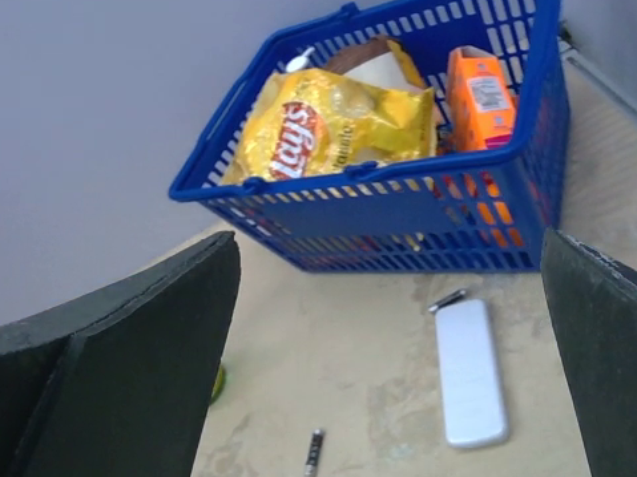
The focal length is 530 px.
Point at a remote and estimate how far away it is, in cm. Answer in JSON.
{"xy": [471, 391], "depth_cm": 45.9}
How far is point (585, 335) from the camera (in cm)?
11.4
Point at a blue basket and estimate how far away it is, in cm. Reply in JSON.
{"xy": [430, 214], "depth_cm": 47.0}
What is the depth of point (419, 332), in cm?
54.2
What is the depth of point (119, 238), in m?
0.839
